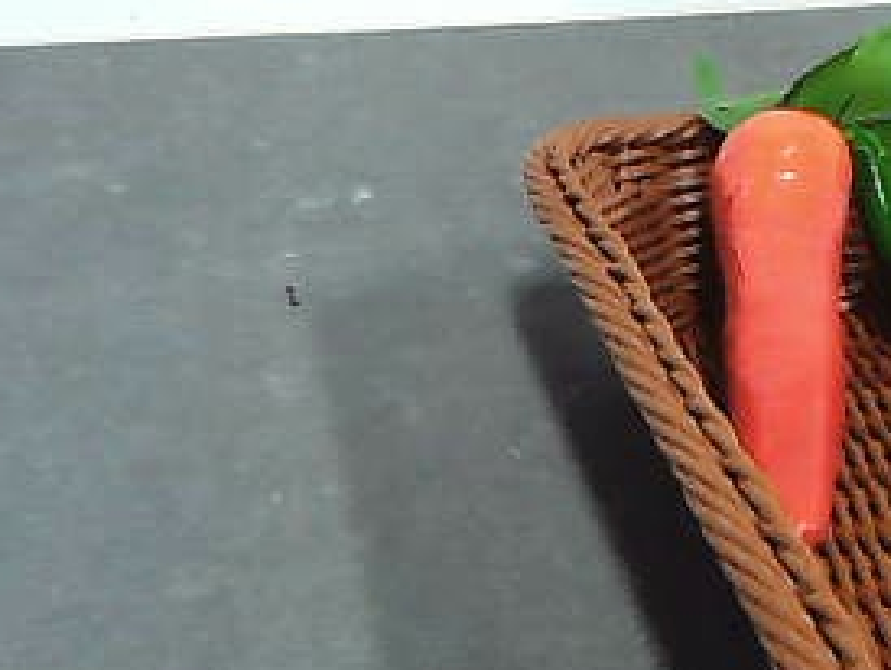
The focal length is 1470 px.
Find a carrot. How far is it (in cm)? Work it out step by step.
Position in the image: (782, 167)
Endpoints: (726, 325), (840, 325)
Apparent size = 840 - 726 = 114 px
Real size ≈ 2.8 cm
Distance = focal length * real size / apparent size = 1470 * 2.8 / 114 = 36.1 cm
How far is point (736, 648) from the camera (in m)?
0.330
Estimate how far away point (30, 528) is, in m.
0.369
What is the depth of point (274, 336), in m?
0.454
